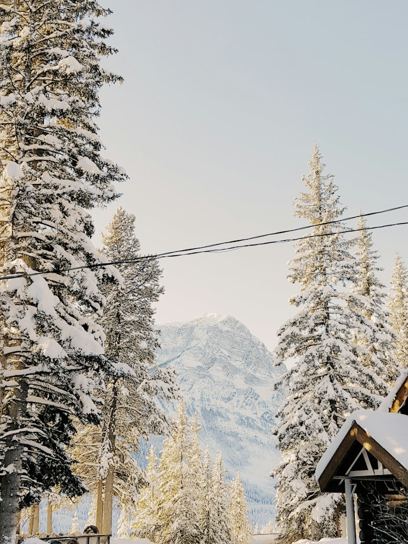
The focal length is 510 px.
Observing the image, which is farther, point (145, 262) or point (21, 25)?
point (145, 262)

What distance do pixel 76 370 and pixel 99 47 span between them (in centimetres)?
984

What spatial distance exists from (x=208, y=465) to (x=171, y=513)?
9776mm

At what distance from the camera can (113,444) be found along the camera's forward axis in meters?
27.2

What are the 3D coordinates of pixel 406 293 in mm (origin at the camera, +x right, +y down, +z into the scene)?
(14632, 1560, 35717)

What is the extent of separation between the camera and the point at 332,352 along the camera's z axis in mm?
22559

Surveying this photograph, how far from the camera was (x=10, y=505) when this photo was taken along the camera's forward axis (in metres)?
13.1

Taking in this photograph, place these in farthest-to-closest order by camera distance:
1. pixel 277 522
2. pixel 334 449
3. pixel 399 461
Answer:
pixel 277 522 > pixel 334 449 > pixel 399 461

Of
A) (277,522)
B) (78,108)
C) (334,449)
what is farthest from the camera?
(277,522)

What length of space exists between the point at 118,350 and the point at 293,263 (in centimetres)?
1049

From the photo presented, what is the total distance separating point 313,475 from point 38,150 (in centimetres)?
1745

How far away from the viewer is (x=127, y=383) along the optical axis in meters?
28.1

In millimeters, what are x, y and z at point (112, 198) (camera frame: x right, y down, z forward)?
(-2753, -2241, 15553)

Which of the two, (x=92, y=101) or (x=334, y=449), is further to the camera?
(x=92, y=101)

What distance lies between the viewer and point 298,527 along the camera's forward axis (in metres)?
24.8

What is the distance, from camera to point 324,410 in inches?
859

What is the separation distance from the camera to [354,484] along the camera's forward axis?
12719 mm

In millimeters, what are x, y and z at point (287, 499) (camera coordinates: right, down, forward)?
(3772, 10246, 22843)

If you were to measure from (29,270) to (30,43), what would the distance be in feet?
20.8

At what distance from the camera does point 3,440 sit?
13760 mm

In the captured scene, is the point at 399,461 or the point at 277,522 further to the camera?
the point at 277,522

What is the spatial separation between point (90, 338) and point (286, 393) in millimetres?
13342

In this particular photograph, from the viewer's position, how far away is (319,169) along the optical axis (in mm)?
26668
